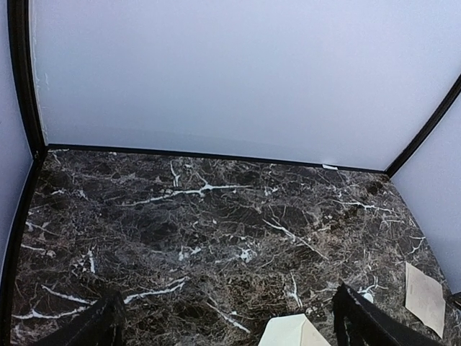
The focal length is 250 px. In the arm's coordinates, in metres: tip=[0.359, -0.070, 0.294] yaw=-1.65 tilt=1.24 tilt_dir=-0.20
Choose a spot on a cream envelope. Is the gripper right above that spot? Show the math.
Cream envelope: pixel (287, 331)
Going straight down, the gripper lands: below the image
Error right in the image ≈ 0.196 m
Error up in the image ≈ 0.037 m
Image right, in the arm's axes = (cos(yaw), sin(yaw)) = (cos(-1.65), sin(-1.65)) = (-0.079, -0.997)
Image up, in the arm's axes = (-sin(yaw), cos(yaw)) = (0.997, -0.079)
Move = error right × image right + error up × image up = 0.196 × (-0.079, -0.997) + 0.037 × (0.997, -0.079) = (0.021, -0.198) m
New position = tip + move = (0.359, -0.070) + (0.021, -0.198) = (0.380, -0.268) m
Distance to move = √(0.021² + (-0.198)²) = 0.199 m
Lined up (within 0.02 m)? 0.199 ≥ 0.02, so no
